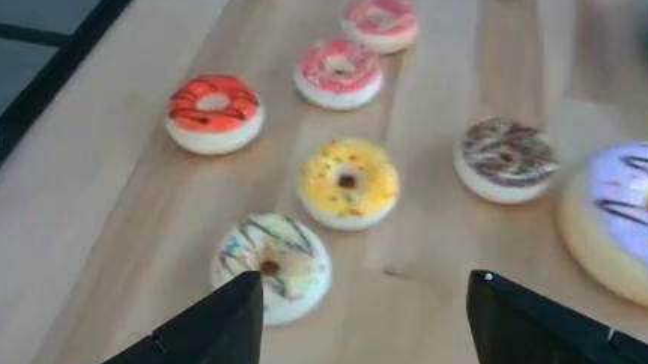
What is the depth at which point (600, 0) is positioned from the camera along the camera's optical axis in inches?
14.12

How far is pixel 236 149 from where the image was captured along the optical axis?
0.258 m

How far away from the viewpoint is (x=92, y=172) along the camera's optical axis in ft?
0.808

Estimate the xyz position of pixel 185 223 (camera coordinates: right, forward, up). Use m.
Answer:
(-0.065, 0.229, -0.019)

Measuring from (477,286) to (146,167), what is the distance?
0.638 feet

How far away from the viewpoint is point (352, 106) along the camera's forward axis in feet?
0.898

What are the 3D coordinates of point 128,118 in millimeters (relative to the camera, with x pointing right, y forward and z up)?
(-106, 270, 35)

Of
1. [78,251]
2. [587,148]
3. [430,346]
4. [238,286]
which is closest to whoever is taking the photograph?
[238,286]

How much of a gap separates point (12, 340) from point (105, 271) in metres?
0.043

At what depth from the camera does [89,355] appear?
0.189 metres

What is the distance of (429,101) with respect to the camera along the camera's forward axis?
0.287 meters

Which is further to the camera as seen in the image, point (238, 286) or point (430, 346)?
point (430, 346)

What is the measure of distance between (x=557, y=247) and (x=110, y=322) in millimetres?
201

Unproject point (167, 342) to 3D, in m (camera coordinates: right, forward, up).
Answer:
(-0.023, 0.071, -0.023)

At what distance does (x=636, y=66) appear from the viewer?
31.3 cm

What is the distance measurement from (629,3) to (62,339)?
0.413m

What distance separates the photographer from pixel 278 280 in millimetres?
191

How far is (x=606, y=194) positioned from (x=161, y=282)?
0.197 meters

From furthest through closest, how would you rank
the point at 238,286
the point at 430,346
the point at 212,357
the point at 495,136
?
the point at 495,136 > the point at 430,346 > the point at 238,286 > the point at 212,357

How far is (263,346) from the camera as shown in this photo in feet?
0.634

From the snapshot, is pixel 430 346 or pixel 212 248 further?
pixel 212 248

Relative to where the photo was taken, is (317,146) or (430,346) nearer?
(430,346)

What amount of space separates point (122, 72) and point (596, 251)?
0.267 metres
